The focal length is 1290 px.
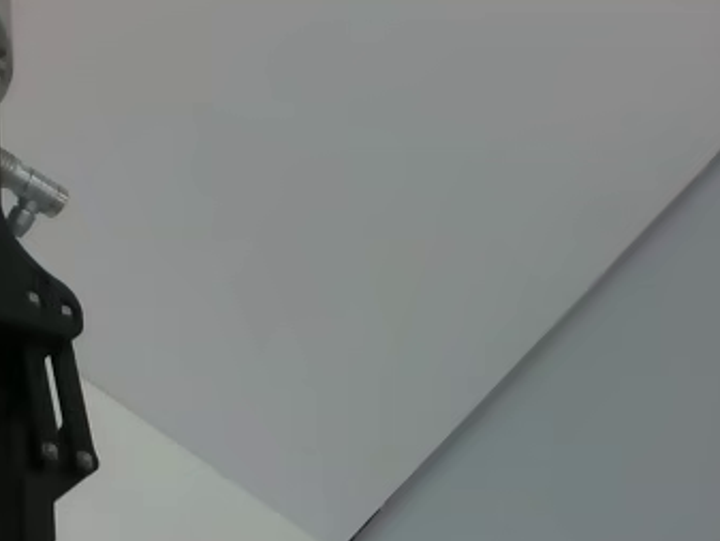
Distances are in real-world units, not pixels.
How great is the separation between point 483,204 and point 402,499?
219 millimetres

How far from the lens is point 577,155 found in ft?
2.695

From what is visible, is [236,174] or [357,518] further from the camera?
[357,518]

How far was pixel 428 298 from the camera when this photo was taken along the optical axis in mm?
839

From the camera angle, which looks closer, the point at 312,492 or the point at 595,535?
the point at 595,535

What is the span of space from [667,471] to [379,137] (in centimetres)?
26.1

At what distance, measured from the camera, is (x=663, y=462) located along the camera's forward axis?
735 mm

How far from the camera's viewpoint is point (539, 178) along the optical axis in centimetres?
82.2

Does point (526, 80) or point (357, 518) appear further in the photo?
point (357, 518)

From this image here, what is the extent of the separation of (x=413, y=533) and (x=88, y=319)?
0.852 feet

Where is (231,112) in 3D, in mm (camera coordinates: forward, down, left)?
(768, -93, 75)

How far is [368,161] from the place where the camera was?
0.796 m

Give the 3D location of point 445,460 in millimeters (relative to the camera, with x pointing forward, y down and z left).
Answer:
(880, 130, -59)

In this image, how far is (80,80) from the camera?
0.745m

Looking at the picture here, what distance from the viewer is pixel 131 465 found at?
755 millimetres

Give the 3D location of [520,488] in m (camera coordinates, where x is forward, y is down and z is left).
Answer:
(0.809, 0.138, -0.101)

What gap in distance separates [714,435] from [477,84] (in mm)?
251

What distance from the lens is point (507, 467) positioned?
829 mm

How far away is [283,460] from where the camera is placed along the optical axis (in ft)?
2.831

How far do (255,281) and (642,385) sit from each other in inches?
9.70

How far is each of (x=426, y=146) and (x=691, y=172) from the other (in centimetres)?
17.9
